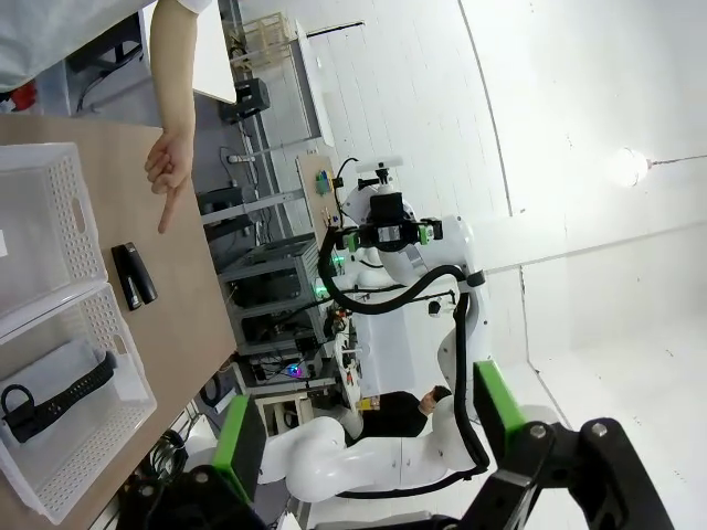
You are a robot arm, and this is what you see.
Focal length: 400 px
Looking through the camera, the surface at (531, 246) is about 417.5 cm away.
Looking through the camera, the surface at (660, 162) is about 353.2 cm away.
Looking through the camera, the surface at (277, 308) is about 260.1 cm away.
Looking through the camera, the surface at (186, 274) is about 86.2 cm away.
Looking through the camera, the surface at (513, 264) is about 424.3 cm away.
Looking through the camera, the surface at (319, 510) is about 294.5 cm away.
